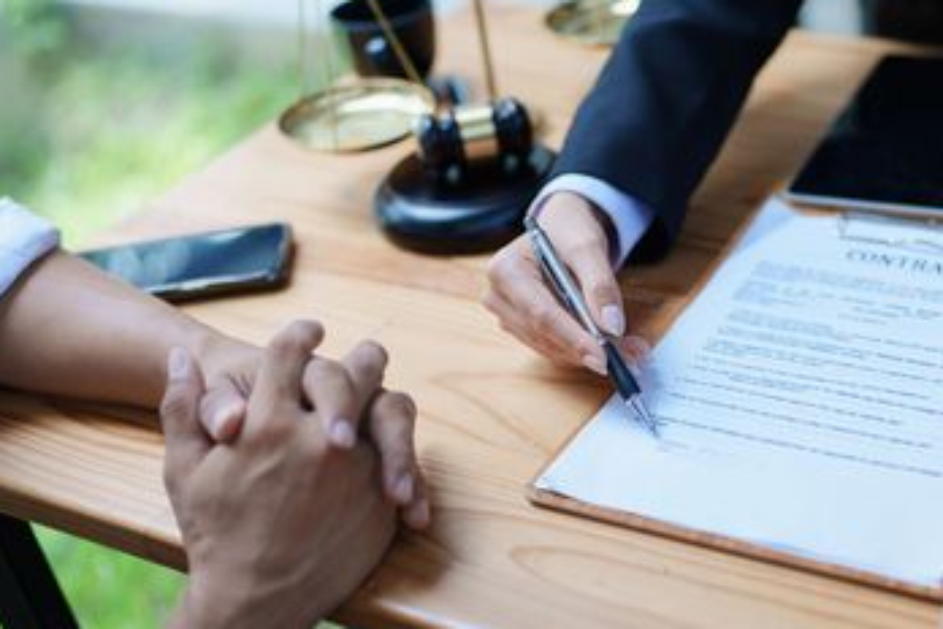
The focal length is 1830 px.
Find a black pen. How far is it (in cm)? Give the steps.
Pixel: (586, 321)
Edge pixels: (527, 218), (657, 435)
Apparent size = sqrt((657 - 527)**2 + (435 - 218)**2) = 253 px
Real size ~ 14.1 cm
Distance = focal length * real size / apparent size = 1830 * 14.1 / 253 = 102.0 cm
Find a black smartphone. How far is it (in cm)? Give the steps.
Pixel: (201, 261)
Edge pixels: (85, 258), (291, 256)
Apparent size = sqrt((291 - 85)**2 + (258 - 256)**2) = 206 px
Real size ~ 12.6 cm
Distance = focal length * real size / apparent size = 1830 * 12.6 / 206 = 111.9 cm
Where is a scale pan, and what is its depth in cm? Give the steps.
Pixel: (356, 115)
Edge pixels: (280, 128), (434, 101)
Apparent size = sqrt((434 - 280)**2 + (128 - 101)**2) = 156 px
Real size ~ 10.5 cm
Distance = focal length * real size / apparent size = 1830 * 10.5 / 156 = 123.2 cm
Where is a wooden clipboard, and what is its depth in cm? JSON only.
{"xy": [852, 573], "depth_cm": 87.3}
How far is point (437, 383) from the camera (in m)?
1.021
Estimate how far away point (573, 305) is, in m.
1.017
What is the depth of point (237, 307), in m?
1.100
